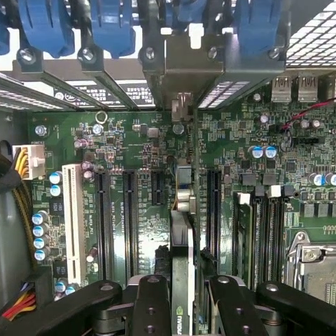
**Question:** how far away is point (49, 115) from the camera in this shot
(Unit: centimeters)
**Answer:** ~19.9 cm

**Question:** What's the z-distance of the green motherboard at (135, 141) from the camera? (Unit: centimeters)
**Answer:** ~20.1 cm

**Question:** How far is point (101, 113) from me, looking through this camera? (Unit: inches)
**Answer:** ~7.8 in

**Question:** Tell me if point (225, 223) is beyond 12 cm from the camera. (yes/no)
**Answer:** yes

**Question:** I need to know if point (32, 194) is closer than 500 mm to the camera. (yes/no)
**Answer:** yes

